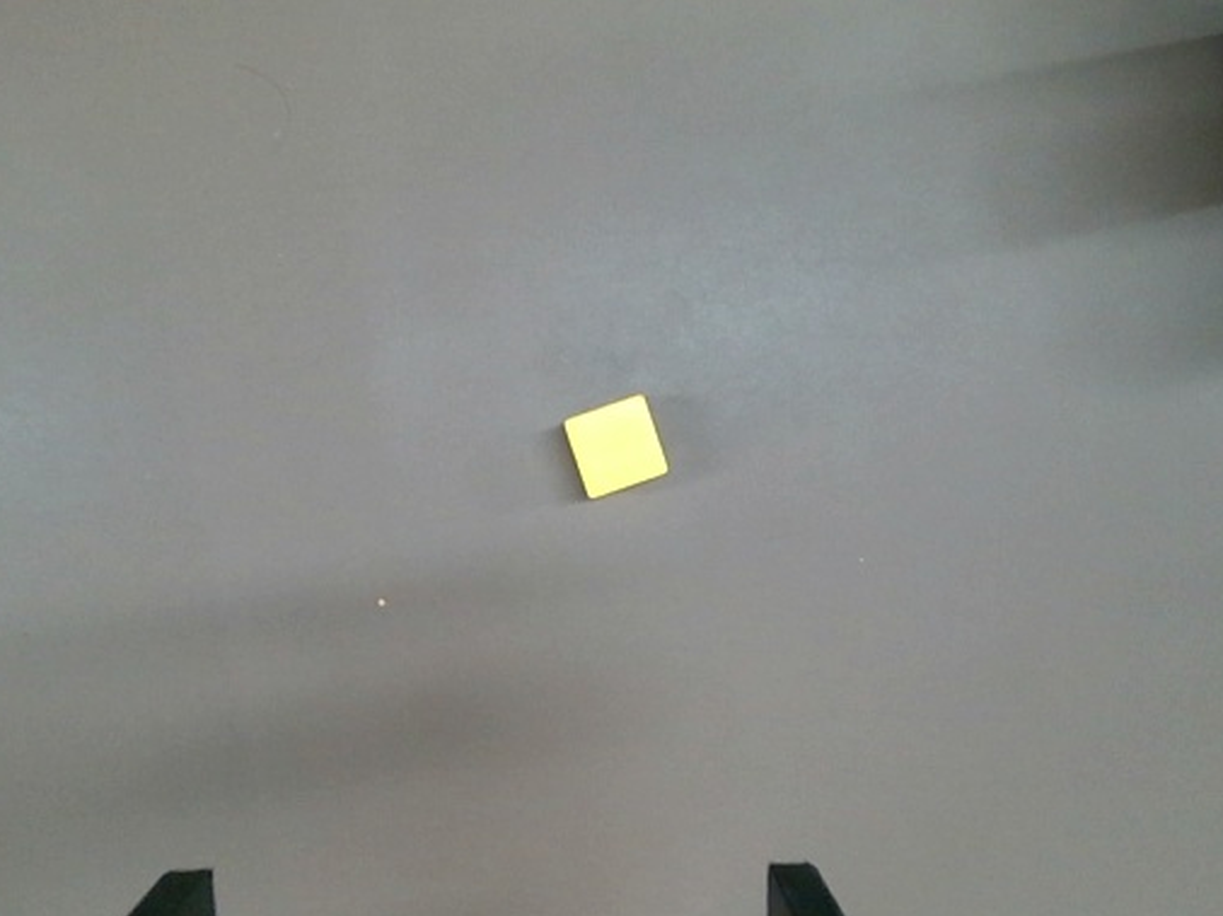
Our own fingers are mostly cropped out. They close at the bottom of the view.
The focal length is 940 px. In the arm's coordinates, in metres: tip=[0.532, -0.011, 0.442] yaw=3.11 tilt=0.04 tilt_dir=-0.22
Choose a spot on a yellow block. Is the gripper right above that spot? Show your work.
Yellow block: pixel (615, 443)
Spot straight below the gripper: (560, 561)
Offset right in the picture ≈ 0.034 m
Offset up in the picture ≈ 0.075 m
Picture right, in the arm's axes = (cos(yaw), sin(yaw)) = (cos(3.11), sin(3.11)) = (-1.000, 0.032)
Picture up, in the arm's axes = (-sin(yaw), cos(yaw)) = (-0.032, -1.000)
Move = offset right * picture right + offset up * picture up = 0.034 * (-1.000, 0.032) + 0.075 * (-0.032, -1.000) = (-0.036, -0.074) m
Goal = tip + move = (0.532, -0.011) + (-0.036, -0.074) = (0.496, -0.085) m
Distance to move = sqrt((-0.036)^2 + (-0.074)^2) = 0.082 m
Lined up (within 0.02 m)? 0.082 >= 0.02, so no
